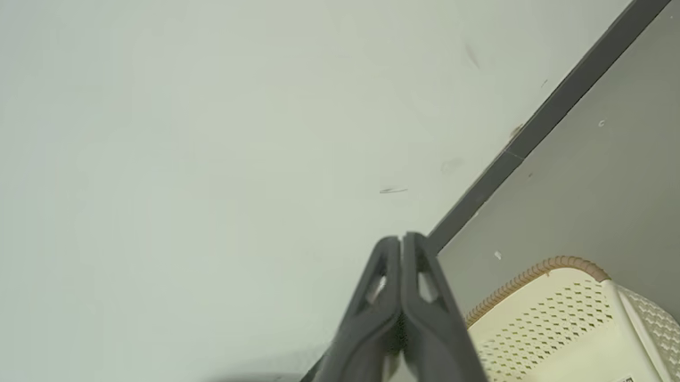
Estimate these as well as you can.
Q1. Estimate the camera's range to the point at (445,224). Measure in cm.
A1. ~75.1 cm

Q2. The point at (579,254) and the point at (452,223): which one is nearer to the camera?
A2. the point at (579,254)

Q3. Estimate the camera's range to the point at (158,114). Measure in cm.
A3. ~59.9 cm

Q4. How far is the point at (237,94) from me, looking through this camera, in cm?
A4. ~59.2 cm

